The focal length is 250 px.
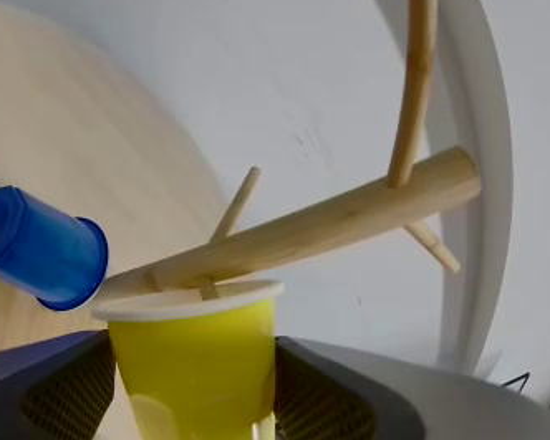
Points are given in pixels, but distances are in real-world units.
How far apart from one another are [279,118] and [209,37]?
27.5 cm

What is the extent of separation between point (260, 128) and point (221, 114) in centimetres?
11.4

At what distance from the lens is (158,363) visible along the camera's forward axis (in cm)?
7.0

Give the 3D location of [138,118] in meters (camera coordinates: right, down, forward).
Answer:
(-0.273, -0.217, 0.438)

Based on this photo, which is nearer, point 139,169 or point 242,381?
point 242,381

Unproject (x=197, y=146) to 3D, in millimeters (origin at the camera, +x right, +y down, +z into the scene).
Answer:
(-209, -210, 661)

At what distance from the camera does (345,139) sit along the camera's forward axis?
67.8 cm

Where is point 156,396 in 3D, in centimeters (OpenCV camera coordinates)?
(-3.7, 6.4, 7.2)

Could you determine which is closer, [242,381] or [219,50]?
[242,381]

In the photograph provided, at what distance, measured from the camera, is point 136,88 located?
46.6 centimetres

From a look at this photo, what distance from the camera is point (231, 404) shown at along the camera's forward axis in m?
0.08

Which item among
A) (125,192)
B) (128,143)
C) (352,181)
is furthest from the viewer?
(352,181)

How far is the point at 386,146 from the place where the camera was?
2.254ft

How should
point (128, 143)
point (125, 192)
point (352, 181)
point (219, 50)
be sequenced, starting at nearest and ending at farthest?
point (125, 192), point (128, 143), point (219, 50), point (352, 181)

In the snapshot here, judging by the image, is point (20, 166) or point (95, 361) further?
point (20, 166)

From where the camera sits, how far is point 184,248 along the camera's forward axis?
44.9cm

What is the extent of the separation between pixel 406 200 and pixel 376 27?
2.122ft

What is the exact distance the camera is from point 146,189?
0.40m

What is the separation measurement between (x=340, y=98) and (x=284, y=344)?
65.0 centimetres

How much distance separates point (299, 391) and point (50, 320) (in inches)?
9.84

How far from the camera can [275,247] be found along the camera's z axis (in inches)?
4.39

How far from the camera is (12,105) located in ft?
0.60

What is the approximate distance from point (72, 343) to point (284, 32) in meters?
0.68
